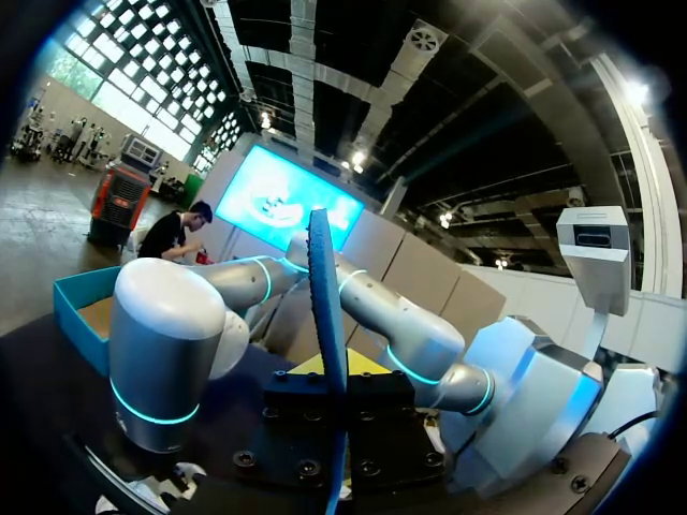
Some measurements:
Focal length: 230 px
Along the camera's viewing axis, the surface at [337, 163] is 786.5 cm out.
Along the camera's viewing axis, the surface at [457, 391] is 35.5 cm out.
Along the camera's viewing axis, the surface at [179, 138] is 575.7 cm out.
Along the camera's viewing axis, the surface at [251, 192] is 158.9 cm out.
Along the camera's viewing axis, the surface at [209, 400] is 51.4 cm out.
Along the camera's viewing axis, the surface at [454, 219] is 751.6 cm out.
